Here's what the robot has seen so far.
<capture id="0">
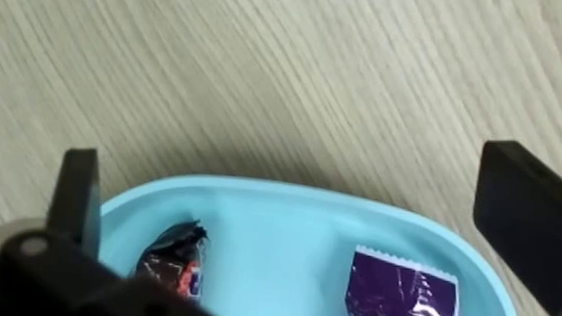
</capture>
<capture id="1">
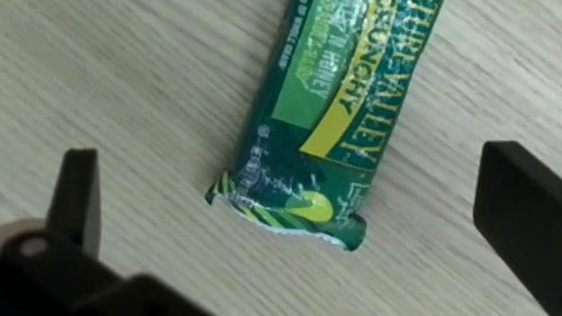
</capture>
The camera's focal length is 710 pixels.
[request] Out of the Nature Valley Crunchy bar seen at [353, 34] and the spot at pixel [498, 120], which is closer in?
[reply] The Nature Valley Crunchy bar seen at [353, 34]
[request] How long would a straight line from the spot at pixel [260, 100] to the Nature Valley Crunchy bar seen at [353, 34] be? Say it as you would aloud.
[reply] Three centimetres
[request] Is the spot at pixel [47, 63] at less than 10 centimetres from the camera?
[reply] No
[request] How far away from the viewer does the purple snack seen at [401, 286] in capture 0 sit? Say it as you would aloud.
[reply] Twenty-nine centimetres
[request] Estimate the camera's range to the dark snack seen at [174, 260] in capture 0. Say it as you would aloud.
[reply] Twenty-eight centimetres
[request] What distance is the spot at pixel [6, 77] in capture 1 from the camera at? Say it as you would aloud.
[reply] Twenty-two centimetres
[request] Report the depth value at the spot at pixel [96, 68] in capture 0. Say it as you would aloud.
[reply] Twenty-seven centimetres
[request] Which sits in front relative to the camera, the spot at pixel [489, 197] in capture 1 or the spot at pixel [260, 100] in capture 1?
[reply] The spot at pixel [489, 197] in capture 1
